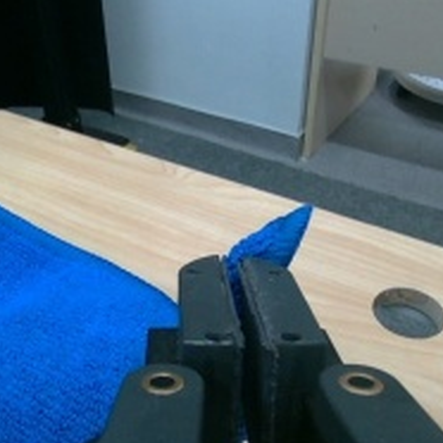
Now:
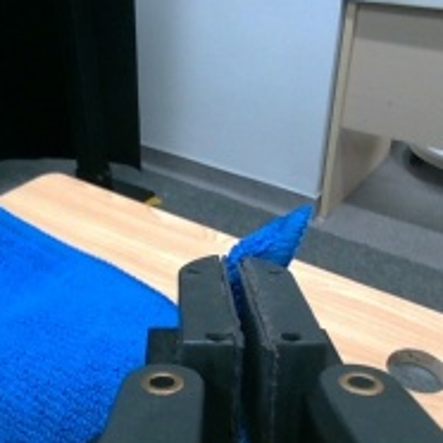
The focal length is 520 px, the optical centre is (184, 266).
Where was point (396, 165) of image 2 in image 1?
[382, 98]
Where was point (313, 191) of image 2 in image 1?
[295, 130]
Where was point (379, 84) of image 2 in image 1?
[363, 7]
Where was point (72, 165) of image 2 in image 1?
[39, 113]
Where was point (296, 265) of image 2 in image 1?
[268, 199]
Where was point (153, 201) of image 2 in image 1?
[127, 148]
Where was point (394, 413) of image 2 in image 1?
on the gripper
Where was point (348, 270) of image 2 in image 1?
[334, 211]
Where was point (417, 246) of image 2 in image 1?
[406, 183]
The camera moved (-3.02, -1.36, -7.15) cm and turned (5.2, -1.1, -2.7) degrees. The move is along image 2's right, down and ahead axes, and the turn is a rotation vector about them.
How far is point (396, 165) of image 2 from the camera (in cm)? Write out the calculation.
Match in image 1: (382, 98)
Lens distortion: small
With the camera's turn undone = (382, 98) rotated by (-5.2, 1.1, 2.7) degrees = (395, 157)
Parallax in y = 157 − 165 = -8 px, too small to triangulate
Depth ≈ 199.5 cm
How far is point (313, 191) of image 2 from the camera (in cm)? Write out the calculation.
Match in image 1: (295, 130)
Lens distortion: small
With the camera's turn undone = (295, 130) rotated by (-5.2, 1.1, 2.7) degrees = (308, 184)
Parallax in y = 184 − 191 = -7 px, too small to triangulate
Depth ≈ 170.2 cm
